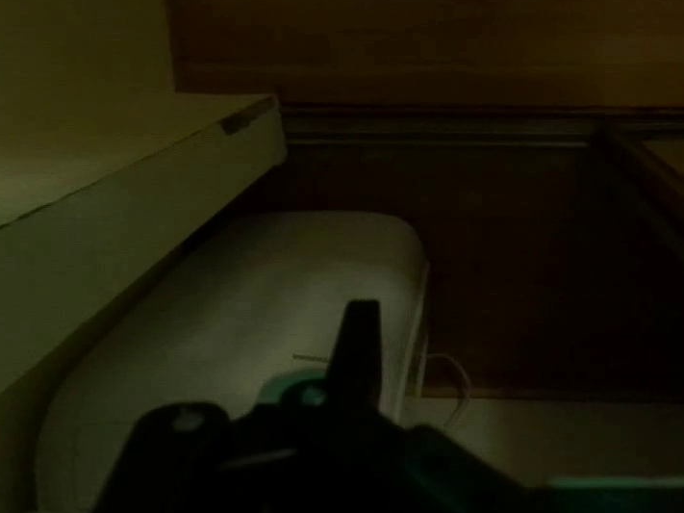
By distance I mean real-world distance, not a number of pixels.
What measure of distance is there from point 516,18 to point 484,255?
0.389m

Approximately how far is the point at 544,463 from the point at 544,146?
0.524m

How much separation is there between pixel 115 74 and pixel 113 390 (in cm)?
45.0

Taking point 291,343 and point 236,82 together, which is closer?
point 291,343

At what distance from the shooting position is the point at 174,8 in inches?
44.35

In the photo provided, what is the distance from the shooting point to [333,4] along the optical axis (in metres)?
1.076

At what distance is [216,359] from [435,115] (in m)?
0.553

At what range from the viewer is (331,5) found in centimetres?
107.7

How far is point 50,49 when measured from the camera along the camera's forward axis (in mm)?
854

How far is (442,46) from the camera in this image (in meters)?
1.068

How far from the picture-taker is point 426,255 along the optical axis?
3.946 ft

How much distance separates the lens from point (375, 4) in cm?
106.3

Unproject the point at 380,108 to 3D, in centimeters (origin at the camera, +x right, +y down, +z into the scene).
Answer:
(6.3, -23.7, 112.2)

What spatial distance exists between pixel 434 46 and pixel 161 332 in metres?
0.587

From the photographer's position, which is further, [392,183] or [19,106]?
[392,183]

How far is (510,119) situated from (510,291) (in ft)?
0.982

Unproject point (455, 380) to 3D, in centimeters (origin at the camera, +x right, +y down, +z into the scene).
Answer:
(20.8, 22.7, 127.7)

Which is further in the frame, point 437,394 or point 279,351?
point 437,394

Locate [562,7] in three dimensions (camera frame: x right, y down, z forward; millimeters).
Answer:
(328, -373, 1012)

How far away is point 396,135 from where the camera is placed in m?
1.132

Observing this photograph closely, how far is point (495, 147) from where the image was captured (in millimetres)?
1110
